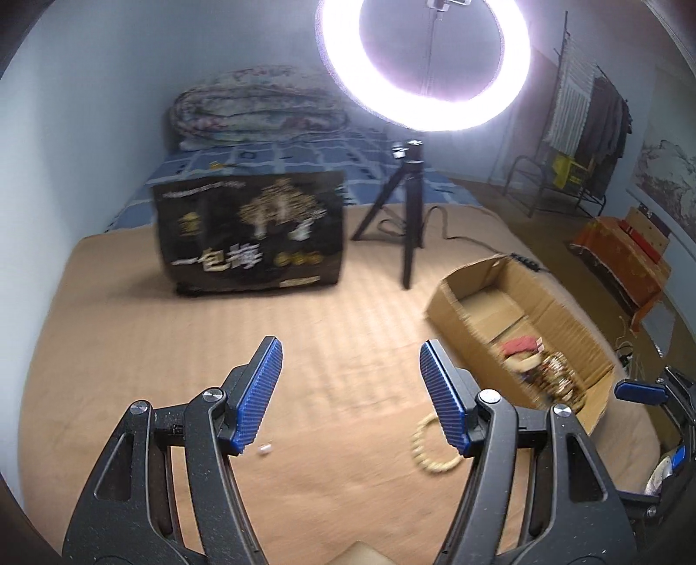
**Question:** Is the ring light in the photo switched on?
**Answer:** Yes, it is.

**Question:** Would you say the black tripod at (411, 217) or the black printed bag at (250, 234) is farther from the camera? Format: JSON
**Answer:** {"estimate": "black tripod"}

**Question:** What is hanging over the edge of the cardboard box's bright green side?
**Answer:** The box is brown, not green.

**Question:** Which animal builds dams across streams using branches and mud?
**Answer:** The beaver.

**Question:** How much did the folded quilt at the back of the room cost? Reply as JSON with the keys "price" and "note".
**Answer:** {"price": null, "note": "The photo can't show what the quilt cost."}

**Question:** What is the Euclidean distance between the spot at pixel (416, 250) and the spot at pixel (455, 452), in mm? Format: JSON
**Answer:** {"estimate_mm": 334}

